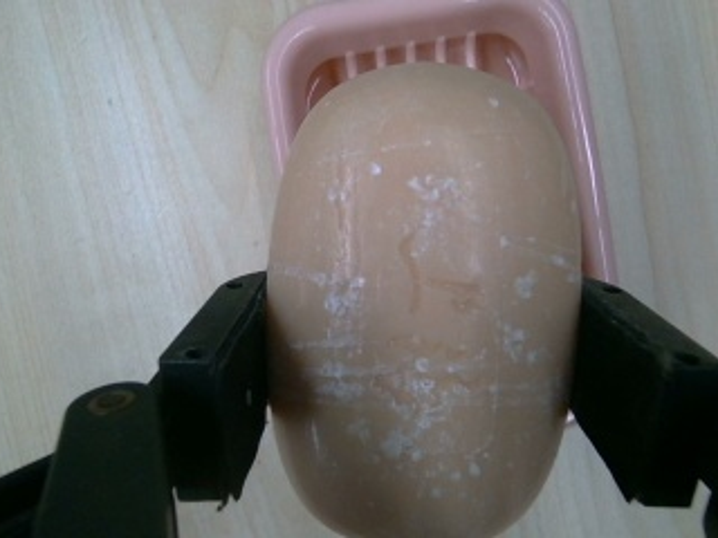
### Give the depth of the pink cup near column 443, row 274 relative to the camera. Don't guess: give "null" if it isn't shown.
null

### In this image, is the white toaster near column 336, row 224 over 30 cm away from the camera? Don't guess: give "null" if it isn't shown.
null

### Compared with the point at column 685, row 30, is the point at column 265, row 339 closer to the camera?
yes

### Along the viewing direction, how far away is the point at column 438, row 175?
I'd estimate 7.0 cm.

